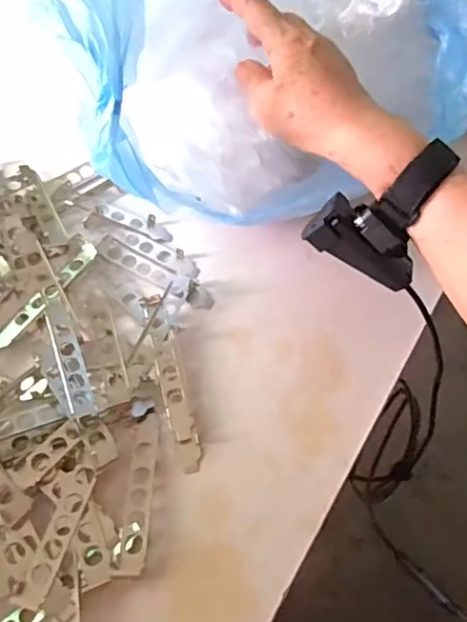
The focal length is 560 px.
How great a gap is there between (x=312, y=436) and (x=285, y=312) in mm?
104

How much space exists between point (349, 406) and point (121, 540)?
19.5 cm

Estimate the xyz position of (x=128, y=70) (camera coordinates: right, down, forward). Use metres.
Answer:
(-0.068, -0.155, 0.354)

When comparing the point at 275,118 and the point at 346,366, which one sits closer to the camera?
the point at 275,118

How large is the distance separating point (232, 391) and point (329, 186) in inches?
7.06

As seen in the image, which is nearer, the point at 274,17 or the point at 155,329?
the point at 274,17

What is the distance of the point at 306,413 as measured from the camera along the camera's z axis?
0.447 metres

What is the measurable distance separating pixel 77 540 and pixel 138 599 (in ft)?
0.185

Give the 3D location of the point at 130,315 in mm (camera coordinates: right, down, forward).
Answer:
(-90, 4, 488)

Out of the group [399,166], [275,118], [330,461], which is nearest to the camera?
[399,166]

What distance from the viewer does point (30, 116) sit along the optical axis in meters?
0.602

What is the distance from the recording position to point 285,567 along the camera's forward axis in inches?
15.56

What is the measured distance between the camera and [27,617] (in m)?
0.377

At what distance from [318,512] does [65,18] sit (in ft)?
1.216

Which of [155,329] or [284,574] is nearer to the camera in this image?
[284,574]

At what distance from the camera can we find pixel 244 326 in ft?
1.570

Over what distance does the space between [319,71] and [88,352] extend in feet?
0.923

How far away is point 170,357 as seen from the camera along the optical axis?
1.501 ft

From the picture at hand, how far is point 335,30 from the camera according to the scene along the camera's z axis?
468 mm

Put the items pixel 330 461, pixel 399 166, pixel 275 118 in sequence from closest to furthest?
pixel 399 166, pixel 275 118, pixel 330 461

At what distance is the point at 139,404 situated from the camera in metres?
0.447

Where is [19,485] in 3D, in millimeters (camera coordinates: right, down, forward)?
(-149, 121, 399)

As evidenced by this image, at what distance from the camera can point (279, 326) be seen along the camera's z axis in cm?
47.4
